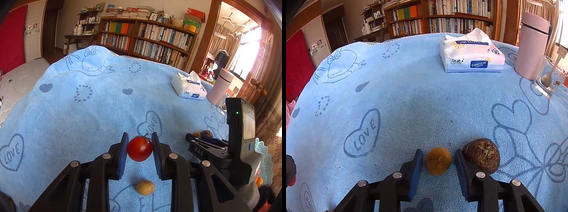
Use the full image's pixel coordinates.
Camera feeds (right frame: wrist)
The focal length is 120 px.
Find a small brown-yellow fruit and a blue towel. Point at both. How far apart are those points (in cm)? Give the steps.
Small brown-yellow fruit: pixel (438, 164), depth ~ 10.4 cm
Blue towel: pixel (419, 96), depth ~ 17.6 cm
Difference across the image ~ 8.1 cm
Depth difference = 17.6 - 10.4 = 7.2 cm
Distance = sqrt(difference across the image**2 + depth difference**2) = sqrt(8.1**2 + 7.2**2) = 10.8 cm
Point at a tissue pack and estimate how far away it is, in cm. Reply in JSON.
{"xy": [472, 55], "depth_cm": 18.7}
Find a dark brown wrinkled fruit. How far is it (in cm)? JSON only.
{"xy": [481, 156], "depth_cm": 10.3}
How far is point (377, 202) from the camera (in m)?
0.094
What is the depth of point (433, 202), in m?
0.098
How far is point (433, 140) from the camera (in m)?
0.137
